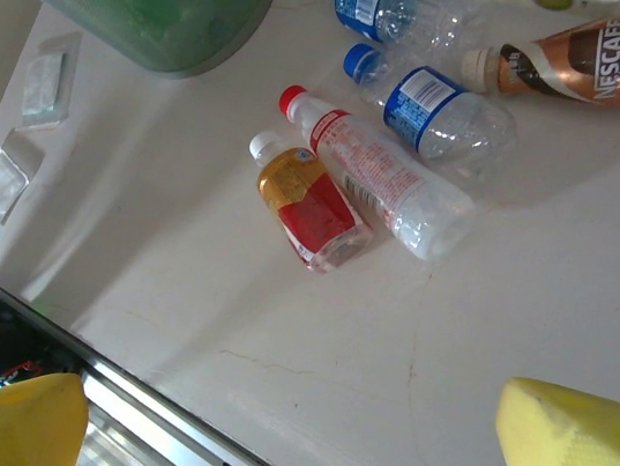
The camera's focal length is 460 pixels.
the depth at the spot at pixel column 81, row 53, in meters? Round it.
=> 0.59 m.
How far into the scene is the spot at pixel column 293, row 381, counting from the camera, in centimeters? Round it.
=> 38 cm.
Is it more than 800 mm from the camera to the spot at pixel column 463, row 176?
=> No.
